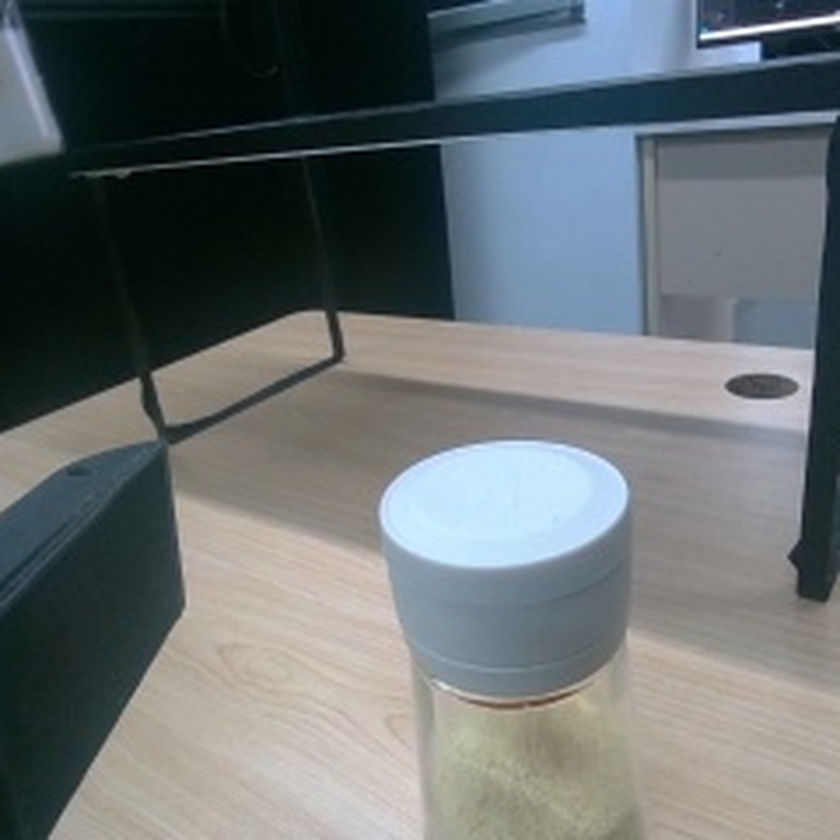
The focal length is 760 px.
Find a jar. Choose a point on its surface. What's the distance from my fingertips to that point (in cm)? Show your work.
Where the fingertips would meet: at (514, 464), depth: about 11.2 cm
Jar: at (502, 516), depth: about 20.2 cm
Ahead = object depth - fingertip depth = 20.2 - 11.2 = 9.0 cm
Right of the fingertips: about 0.4 cm
Down from the fingertips: about 1.9 cm
Straight-line distance = sqrt(ahead^2 + right^2 + down^2) = sqrt(9.0^2 + 0.4^2 + 1.9^2) = 9.2 cm
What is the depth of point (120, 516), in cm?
8.2
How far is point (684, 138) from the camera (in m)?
1.721
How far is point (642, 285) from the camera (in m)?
1.890
